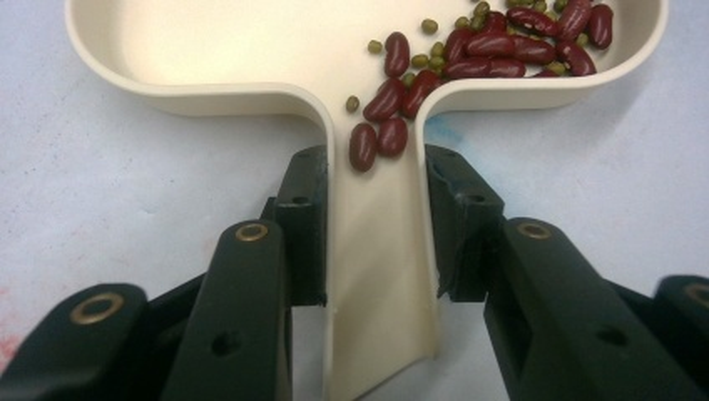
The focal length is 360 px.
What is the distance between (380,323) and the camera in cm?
9.3

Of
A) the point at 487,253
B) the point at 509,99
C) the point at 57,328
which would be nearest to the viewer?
the point at 57,328

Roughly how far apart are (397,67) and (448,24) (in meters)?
0.027

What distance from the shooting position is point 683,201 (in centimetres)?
10.9

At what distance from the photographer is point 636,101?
0.116 meters

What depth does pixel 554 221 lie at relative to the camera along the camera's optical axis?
0.352 ft

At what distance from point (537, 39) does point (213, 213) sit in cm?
11.7

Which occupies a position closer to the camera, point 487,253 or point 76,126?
point 487,253

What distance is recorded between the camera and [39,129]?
4.54 inches

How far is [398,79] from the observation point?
0.382 ft

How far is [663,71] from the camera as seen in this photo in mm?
119

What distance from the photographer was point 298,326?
0.094m

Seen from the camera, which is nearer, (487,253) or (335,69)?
(487,253)

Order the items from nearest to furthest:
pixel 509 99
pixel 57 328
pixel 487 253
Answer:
pixel 57 328, pixel 487 253, pixel 509 99

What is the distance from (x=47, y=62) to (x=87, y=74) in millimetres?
15

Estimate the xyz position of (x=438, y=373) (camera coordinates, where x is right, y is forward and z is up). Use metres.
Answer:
(0.023, 0.098, -0.047)

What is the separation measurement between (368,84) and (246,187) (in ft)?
0.168

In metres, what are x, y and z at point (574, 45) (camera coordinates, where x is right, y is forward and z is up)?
(0.071, 0.115, 0.049)

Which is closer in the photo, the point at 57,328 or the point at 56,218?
the point at 57,328

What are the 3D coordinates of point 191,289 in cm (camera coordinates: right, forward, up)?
(-2.9, 6.6, -1.6)

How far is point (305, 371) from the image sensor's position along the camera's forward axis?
9.7cm

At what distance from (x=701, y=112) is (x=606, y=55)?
34mm
